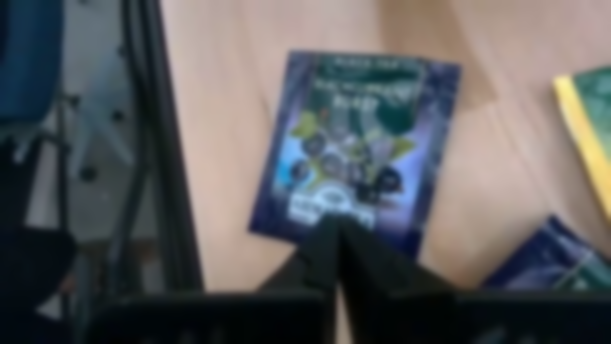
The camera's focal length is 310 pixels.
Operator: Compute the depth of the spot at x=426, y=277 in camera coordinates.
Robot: ~2.5 in
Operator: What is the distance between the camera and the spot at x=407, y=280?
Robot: ~2.5 in
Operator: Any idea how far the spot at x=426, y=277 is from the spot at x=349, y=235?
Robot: ~1.0 in
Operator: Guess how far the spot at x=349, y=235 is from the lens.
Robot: ~3.4 in
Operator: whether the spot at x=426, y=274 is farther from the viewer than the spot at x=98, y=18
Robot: no
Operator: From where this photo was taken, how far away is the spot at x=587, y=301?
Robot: ~1.4 in
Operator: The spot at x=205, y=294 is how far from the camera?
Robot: ~1.4 in
